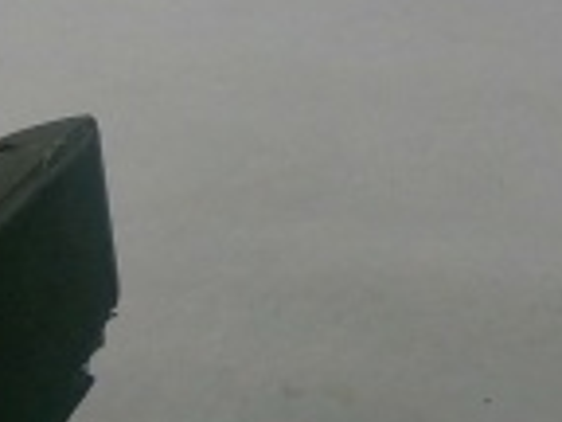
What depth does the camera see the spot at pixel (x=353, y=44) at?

Close to 6.0in.

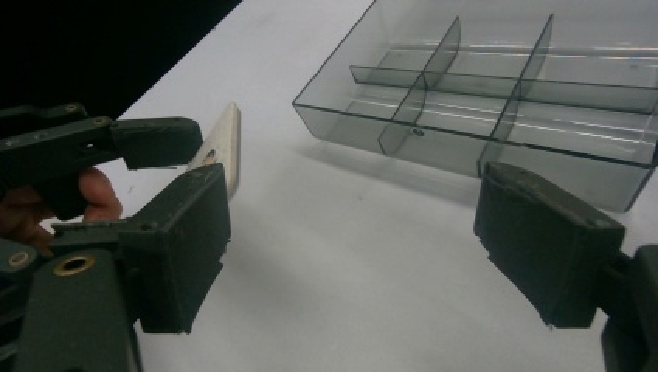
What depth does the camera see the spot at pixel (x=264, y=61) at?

Close to 14.4in.

